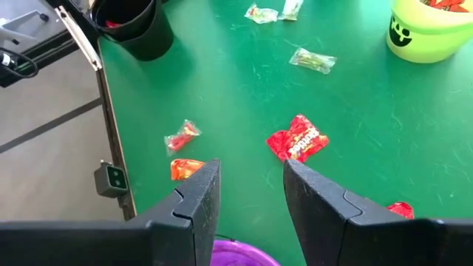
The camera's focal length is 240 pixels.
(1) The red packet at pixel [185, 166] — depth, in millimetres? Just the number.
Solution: 412
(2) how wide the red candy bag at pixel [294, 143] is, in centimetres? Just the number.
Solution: 5.3
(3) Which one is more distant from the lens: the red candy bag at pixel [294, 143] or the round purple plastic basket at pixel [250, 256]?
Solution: red candy bag
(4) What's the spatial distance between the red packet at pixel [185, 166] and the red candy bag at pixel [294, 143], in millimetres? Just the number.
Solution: 187
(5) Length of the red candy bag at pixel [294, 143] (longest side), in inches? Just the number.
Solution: 3.1
